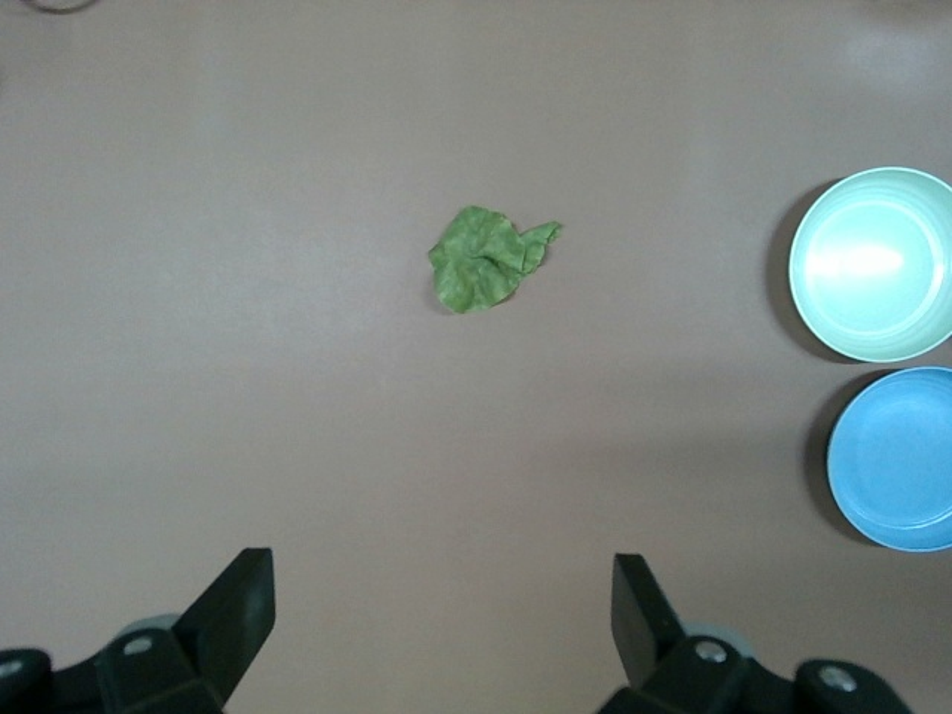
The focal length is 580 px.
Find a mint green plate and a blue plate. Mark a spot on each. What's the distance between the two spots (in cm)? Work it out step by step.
Mint green plate: pixel (870, 253), depth ≈ 59.8 cm
Blue plate: pixel (890, 442), depth ≈ 60.9 cm
Gap across the image ≈ 20.1 cm
Depth gap = 60.9 - 59.8 = 1.1 cm
Straight-line distance = sqrt(gap across the image^2 + depth gap^2) = sqrt(20.1^2 + 1.1^2) = 20.1 cm
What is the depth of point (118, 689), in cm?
9.7
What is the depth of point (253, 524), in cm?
62.9
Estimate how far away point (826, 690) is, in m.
0.092
